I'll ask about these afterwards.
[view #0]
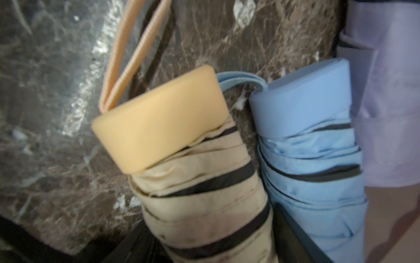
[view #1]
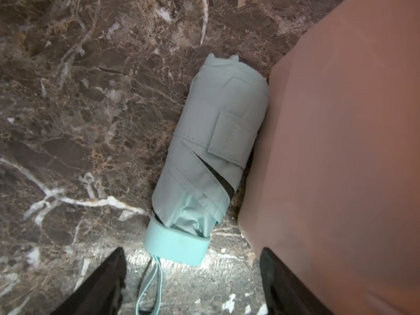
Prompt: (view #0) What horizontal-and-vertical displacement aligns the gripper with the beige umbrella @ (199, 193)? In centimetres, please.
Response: left by 0.8, up by 4.2

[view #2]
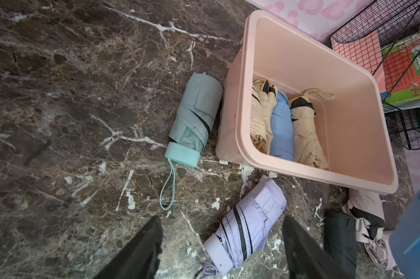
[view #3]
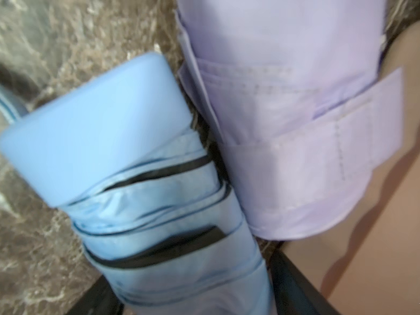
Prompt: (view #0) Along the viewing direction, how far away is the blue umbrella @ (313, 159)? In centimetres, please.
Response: 7.8

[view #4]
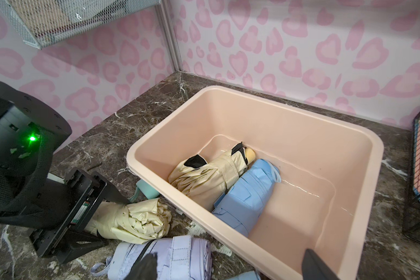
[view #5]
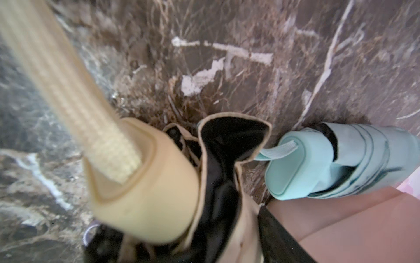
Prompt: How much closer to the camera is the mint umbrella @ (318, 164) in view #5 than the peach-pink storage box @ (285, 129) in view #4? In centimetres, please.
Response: 21.3

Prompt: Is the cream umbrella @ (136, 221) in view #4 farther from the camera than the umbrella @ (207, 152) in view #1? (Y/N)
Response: Y.

